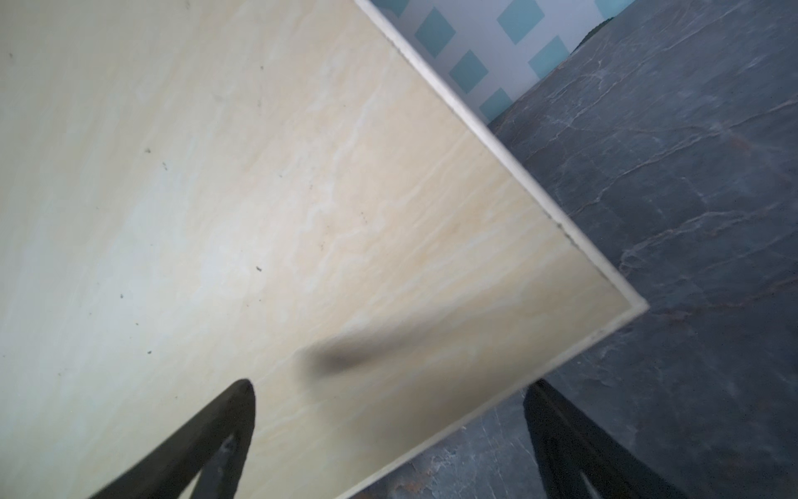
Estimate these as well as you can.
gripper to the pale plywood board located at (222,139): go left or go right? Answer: left
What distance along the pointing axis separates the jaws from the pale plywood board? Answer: 40 mm
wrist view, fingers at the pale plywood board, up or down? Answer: up
